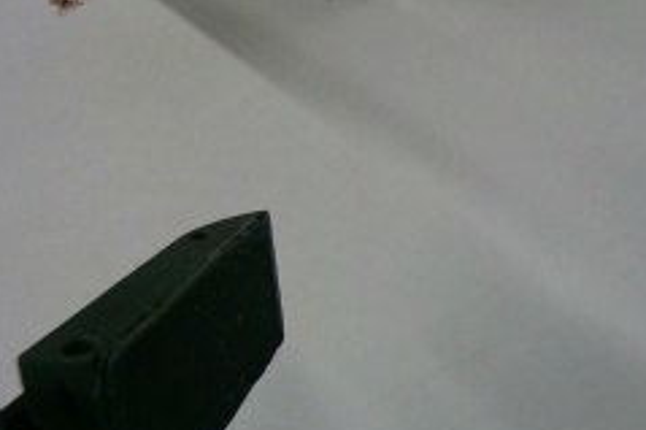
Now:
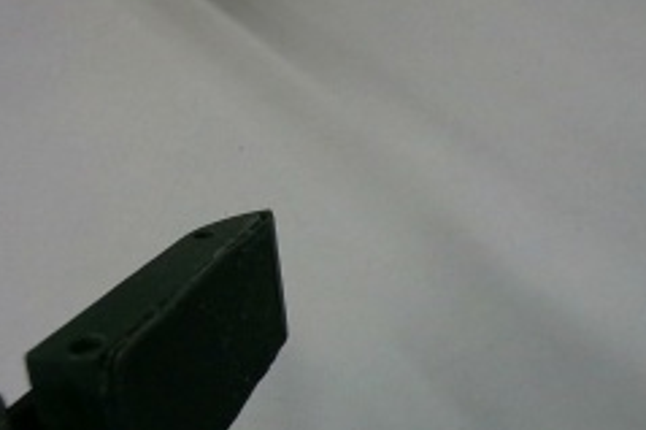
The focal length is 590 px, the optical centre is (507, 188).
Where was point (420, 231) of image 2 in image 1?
[412, 249]
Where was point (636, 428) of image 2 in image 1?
[615, 426]
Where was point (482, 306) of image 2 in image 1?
[471, 317]
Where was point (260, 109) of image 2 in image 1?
[263, 140]
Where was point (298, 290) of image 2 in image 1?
[299, 307]
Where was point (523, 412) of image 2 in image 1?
[509, 415]
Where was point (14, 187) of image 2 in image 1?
[33, 220]
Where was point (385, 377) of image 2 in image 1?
[380, 386]
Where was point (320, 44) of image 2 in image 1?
[318, 78]
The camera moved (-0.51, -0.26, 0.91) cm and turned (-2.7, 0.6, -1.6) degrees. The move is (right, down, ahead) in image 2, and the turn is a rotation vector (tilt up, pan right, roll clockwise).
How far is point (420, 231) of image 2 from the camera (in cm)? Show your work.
Same point in image 1: (412, 249)
Lens distortion: small
With the camera's turn undone = (412, 249) rotated by (2.7, -0.6, 1.6) degrees = (405, 218)
Parallax in x = 405 − 420 = -15 px
Pixels from centre = 405 − 507 = -102 px
Depth = (focal length × move right − pixels from centre × move ahead) ÷ parallax = (590 × (-0.51) − (-102) × 0.91) ÷ (-15) = (-300.9 − (-92.82)) ÷ (-15) = -208.08 ÷ (-15) = 13.9 cm
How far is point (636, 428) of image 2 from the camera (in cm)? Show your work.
Same point in image 1: (615, 426)
Lens distortion: small
With the camera's turn undone = (615, 426) rotated by (2.7, -0.6, 1.6) degrees = (601, 397)
Parallax in x = 601 − 636 = -35 px
Pixels from centre = 601 − 507 = 94 px
Depth = (focal length × move right − pixels from centre × move ahead) ÷ parallax = (590 × (-0.51) − 94 × 0.91) ÷ (-35) = (-300.9 − 85.54) ÷ (-35) = -386.44 ÷ (-35) = 11.0 cm
